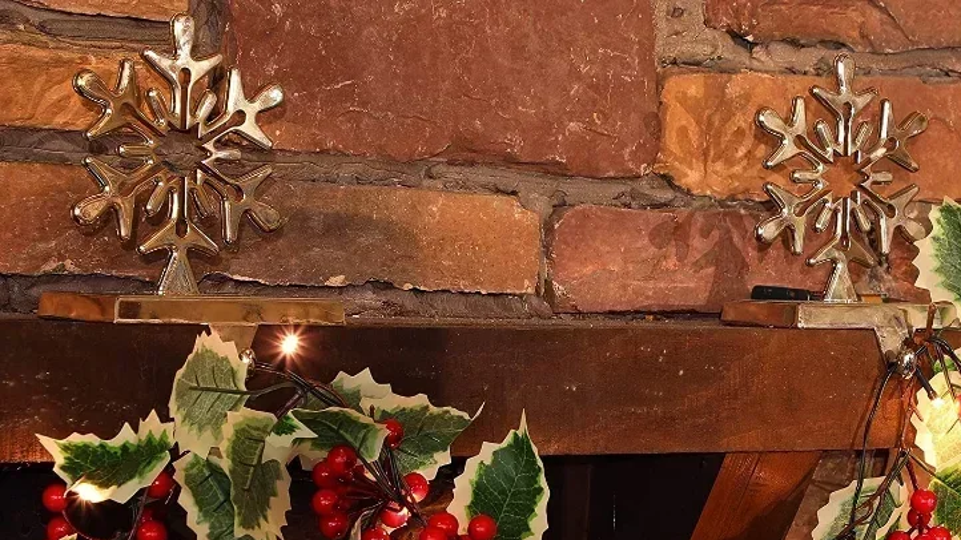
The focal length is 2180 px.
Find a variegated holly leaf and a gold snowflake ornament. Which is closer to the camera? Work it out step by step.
Variegated holly leaf: pixel (218, 524), depth ≈ 97.0 cm
Gold snowflake ornament: pixel (177, 156), depth ≈ 107.6 cm
Compare the depths: 97.0 < 107.6
Closer: variegated holly leaf
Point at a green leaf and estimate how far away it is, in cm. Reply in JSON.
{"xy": [506, 496], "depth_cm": 98.7}
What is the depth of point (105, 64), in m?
1.07
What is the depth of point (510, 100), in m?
1.15
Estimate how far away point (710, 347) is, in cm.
101.7
